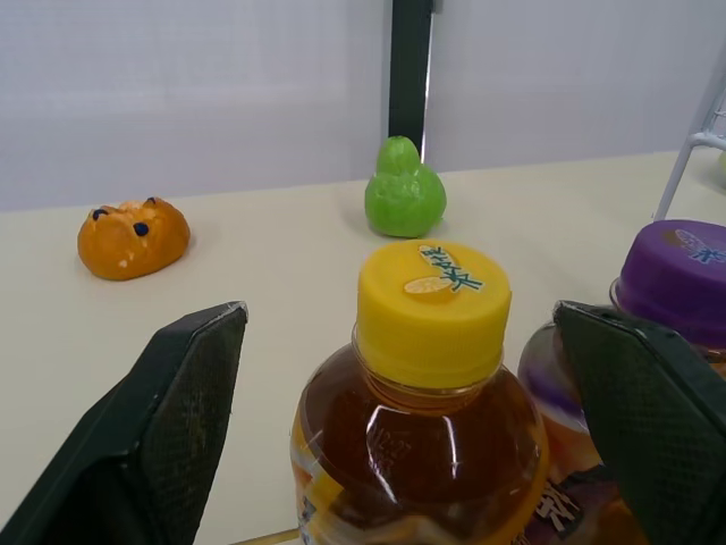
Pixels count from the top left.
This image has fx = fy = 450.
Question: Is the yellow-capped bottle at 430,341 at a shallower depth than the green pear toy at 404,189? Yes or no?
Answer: Yes

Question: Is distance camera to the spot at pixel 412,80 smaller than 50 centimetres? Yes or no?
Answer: No

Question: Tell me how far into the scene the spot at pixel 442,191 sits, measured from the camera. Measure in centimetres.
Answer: 40.9

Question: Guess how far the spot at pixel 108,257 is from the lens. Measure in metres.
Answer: 0.337

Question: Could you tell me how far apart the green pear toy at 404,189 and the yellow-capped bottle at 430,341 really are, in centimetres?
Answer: 32.9

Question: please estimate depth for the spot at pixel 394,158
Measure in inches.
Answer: 15.4

